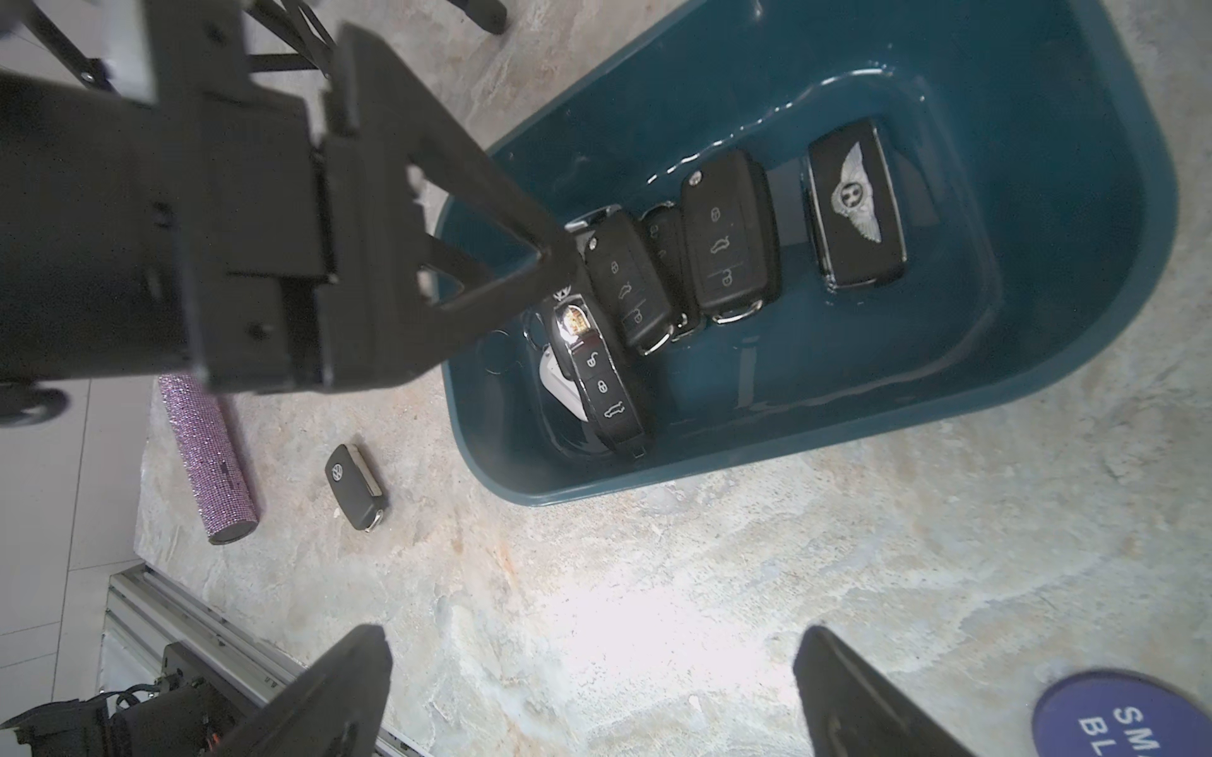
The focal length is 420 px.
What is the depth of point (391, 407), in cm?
34.0
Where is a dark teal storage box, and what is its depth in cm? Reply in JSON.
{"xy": [999, 90], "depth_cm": 14.8}
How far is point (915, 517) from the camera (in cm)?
17.6
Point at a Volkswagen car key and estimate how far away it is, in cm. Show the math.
Location: (629, 287)
Opposite edges: (598, 222), (658, 348)
Size in the image = √((658 - 598)² + (348 - 222)²) = 140 px
Real size ≈ 6.9 cm
Distance from the camera = focal length × real size / size in the image = 420 × 6.9 / 140 = 20.7 cm
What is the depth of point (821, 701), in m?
0.083
